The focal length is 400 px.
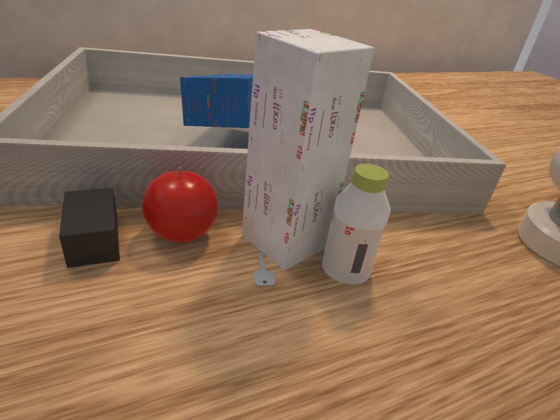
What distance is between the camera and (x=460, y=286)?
1.352 ft

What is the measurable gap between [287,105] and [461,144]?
13.79 inches

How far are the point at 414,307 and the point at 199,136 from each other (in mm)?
416

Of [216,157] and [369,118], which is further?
[369,118]

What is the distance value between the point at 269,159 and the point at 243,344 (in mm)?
161

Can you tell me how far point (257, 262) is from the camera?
408 mm

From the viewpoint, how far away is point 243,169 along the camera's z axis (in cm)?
45.5

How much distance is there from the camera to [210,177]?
17.93 inches

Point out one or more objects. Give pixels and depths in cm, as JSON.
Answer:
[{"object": "box", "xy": [217, 100], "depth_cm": 49.4}, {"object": "bottle", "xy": [357, 226], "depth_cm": 35.9}, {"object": "key", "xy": [263, 275], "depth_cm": 38.9}]

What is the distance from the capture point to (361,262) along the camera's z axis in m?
0.38

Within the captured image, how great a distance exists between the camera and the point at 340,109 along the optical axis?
1.102ft

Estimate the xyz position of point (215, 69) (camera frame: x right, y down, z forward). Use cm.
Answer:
(-12.3, -26.8, 76.6)

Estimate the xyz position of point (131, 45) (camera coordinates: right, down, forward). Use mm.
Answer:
(-329, -365, 893)

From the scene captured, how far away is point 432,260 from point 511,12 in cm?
123.2

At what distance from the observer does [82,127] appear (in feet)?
2.03

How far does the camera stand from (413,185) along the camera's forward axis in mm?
497

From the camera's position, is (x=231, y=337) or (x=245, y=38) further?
(x=245, y=38)

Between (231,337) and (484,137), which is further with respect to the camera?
(484,137)
